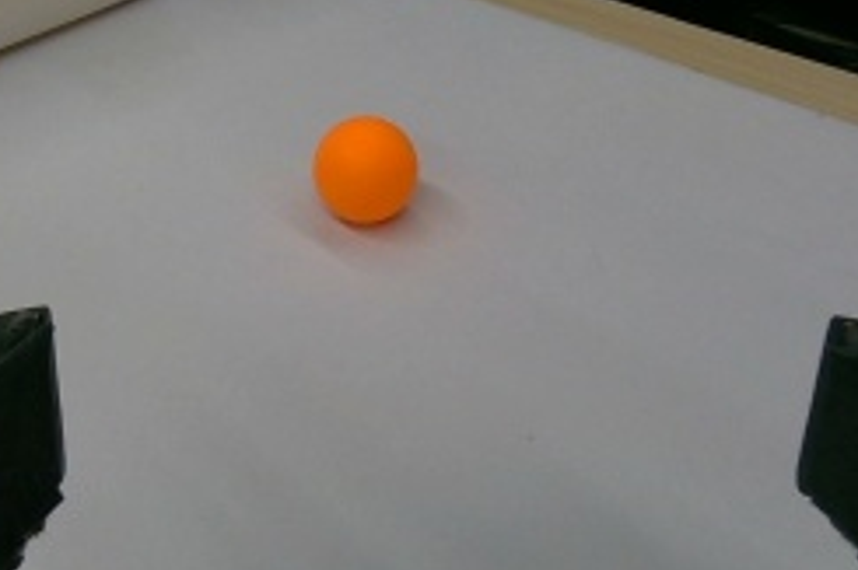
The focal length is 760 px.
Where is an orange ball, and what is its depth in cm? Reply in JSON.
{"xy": [365, 162], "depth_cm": 27.4}
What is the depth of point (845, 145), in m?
0.331
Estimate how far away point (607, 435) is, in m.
0.224
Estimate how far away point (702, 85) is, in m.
0.370
